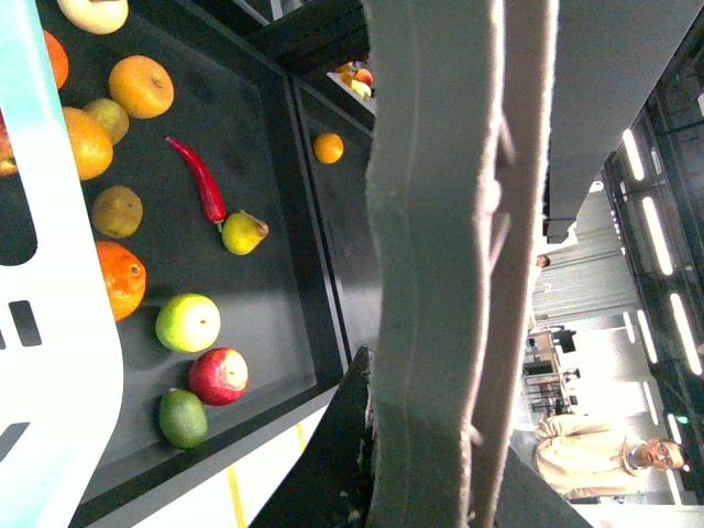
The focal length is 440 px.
What's the minimum gripper opening that fits around the red apple seen at 218,376? 7.9 cm
What's the distance to the red chilli seen at 211,198 from the camera position? 70.5 cm
What's the z-distance of the lemon seen at 243,231 from the camera? 71.8 cm
Let me check the distance from the red chilli seen at 211,198 to the orange seen at 123,270. 26.0 cm
Width across the lemon seen at 243,231, please. 6.3 cm
